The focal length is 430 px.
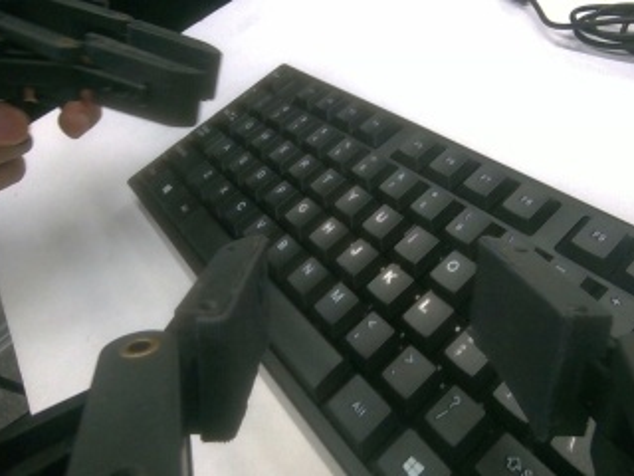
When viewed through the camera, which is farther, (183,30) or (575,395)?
(183,30)

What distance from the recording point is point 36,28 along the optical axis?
0.156 m

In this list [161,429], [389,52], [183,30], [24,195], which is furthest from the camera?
[183,30]

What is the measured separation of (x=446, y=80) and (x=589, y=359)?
0.709 feet

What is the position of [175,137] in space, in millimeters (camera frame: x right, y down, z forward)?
(-98, -69, 301)

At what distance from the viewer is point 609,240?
0.141m

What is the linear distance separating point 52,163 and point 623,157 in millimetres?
365

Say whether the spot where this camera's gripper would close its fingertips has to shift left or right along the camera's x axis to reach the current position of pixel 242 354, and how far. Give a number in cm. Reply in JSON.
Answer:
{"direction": "left", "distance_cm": 2.6}

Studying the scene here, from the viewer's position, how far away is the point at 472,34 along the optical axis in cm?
27.1

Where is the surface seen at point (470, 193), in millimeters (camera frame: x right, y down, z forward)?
(63, -18, 175)

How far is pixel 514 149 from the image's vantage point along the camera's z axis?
7.97 inches

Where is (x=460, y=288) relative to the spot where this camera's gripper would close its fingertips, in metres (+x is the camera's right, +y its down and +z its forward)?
(0.038, 0.009, 0.038)

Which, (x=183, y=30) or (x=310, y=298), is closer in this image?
(x=310, y=298)

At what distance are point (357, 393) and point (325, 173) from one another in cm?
10.7

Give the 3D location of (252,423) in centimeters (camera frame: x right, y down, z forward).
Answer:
(-2.4, 6.9, 16.1)

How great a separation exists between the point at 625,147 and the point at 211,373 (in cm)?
20.2

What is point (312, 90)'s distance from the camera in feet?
0.832

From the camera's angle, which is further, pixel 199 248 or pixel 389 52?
pixel 389 52

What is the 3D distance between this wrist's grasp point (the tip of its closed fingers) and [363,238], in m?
0.071

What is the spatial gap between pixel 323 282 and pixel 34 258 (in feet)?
0.655

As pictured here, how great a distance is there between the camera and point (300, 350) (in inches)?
6.15

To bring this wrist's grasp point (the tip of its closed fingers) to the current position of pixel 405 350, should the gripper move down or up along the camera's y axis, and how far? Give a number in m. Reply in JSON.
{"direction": "down", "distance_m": 0.029}

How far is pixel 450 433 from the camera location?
12.2cm

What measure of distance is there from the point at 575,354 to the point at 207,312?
0.059 metres

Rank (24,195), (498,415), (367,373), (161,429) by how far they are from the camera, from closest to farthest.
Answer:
1. (161,429)
2. (498,415)
3. (367,373)
4. (24,195)

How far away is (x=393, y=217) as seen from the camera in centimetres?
17.9

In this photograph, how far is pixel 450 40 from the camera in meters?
0.274
